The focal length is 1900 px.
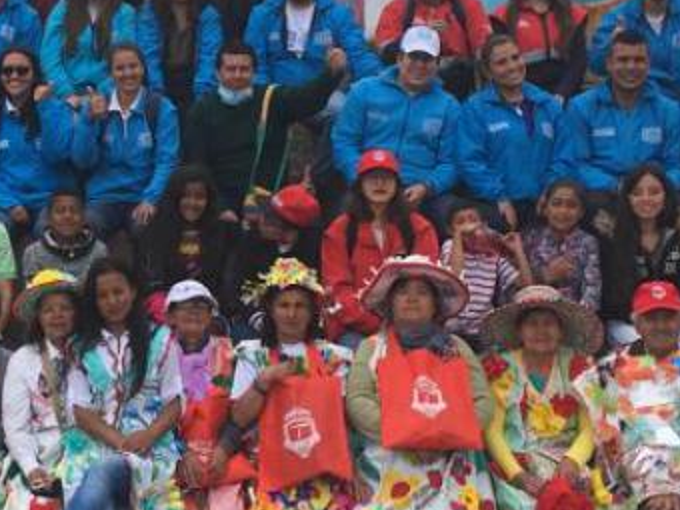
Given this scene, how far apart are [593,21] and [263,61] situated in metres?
4.41

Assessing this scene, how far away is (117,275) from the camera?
8.35 meters

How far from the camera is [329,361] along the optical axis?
27.6 ft

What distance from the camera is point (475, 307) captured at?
931cm

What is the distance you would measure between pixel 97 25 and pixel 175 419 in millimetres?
3278

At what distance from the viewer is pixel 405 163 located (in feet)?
32.6

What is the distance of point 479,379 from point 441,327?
0.29m

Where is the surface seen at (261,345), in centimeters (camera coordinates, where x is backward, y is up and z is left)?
(-851, -40, 35)

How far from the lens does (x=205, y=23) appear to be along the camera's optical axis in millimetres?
10750

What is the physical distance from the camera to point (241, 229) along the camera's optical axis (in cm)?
958

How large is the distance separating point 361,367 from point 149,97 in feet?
8.33

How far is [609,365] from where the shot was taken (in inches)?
332

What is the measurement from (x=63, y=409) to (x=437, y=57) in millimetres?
3084

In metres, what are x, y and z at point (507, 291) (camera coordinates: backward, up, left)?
(-9.36, -0.17, -0.80)

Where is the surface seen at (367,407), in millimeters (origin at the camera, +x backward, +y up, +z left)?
(-8229, -654, -113)

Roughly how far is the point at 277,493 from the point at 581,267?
6.96 ft

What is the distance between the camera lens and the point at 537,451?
8.33m

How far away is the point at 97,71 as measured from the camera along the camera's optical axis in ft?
34.7

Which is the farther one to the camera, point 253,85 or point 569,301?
point 253,85
